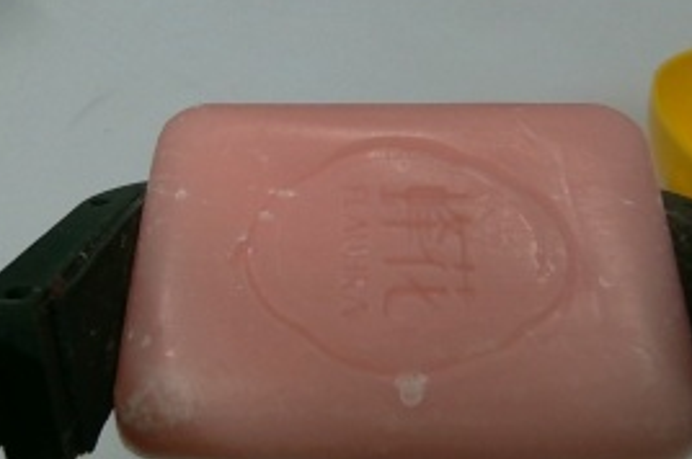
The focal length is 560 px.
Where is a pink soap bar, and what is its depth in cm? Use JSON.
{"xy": [406, 302], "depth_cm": 7.1}
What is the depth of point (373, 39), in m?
0.258
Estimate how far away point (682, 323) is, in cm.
7.3
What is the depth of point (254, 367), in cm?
6.9
